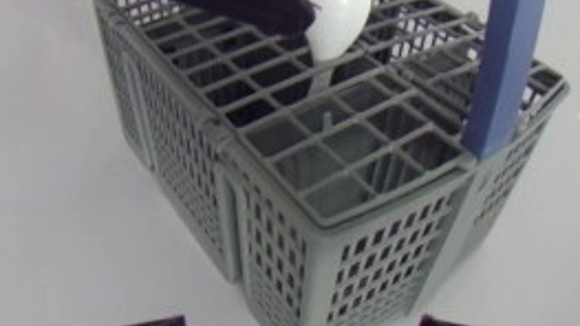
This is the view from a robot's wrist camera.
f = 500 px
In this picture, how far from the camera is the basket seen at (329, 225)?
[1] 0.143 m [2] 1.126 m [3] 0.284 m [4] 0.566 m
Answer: [1] 0.143 m
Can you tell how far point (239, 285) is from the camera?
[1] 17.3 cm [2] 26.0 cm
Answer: [2] 26.0 cm
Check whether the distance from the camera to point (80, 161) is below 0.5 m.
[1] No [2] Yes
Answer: [2] Yes
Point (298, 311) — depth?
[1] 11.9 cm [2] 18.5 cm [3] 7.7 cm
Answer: [2] 18.5 cm
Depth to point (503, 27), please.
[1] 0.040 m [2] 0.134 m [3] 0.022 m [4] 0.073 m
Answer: [2] 0.134 m
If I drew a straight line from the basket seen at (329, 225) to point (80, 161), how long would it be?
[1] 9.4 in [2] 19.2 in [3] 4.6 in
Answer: [1] 9.4 in
